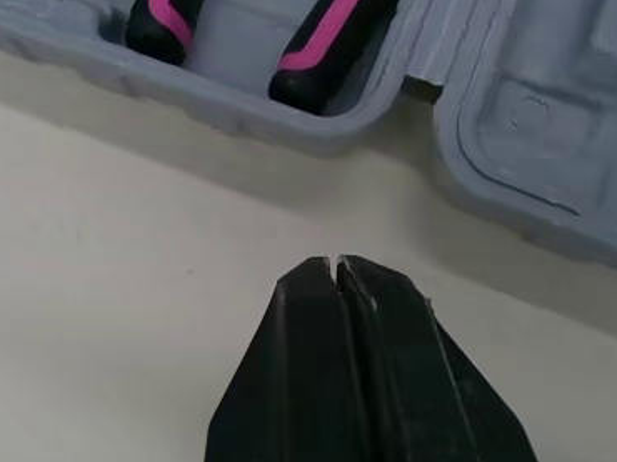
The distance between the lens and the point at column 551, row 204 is 12.9 cm.
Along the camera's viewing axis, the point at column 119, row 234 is 14.3 cm out.
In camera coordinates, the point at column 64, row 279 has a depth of 14.1 cm.
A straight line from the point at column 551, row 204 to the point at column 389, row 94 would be 3.8 cm long.
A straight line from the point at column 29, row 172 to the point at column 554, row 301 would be 11.9 cm long.
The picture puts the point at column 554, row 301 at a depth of 14.1 cm.
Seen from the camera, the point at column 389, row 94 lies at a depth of 13.0 cm.
